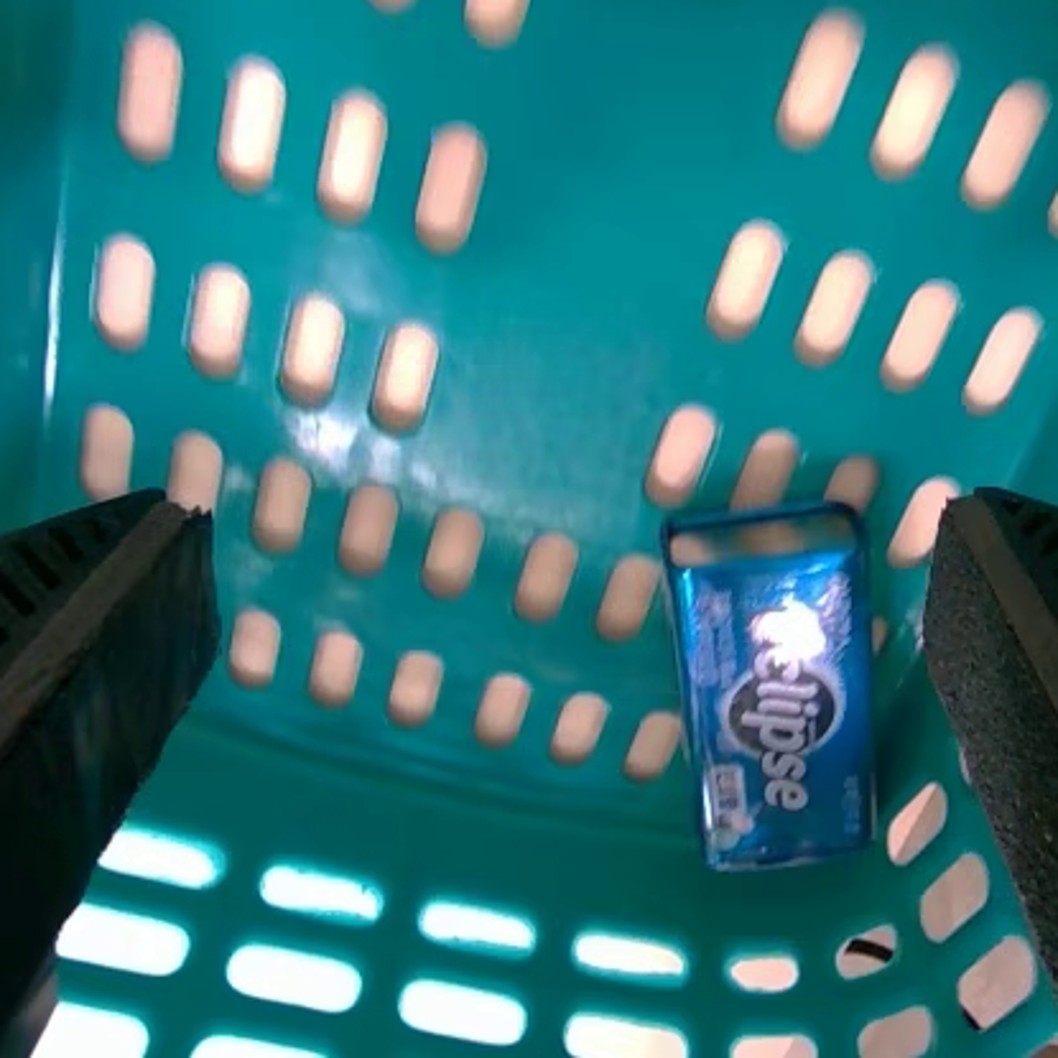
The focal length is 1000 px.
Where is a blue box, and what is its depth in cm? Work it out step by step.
Position in the image: (768, 585)
Endpoints: (685, 695), (868, 677)
Size in the image = √((868 - 685)² + (695 - 677)²) = 184 px
True size ≈ 3.6 cm
Depth = focal length × true size / size in the image = 1000 × 3.6 / 184 = 19.6 cm
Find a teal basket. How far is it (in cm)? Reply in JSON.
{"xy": [455, 205], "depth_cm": 18.2}
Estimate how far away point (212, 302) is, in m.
0.19
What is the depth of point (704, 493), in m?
0.20
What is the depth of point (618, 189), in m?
0.18
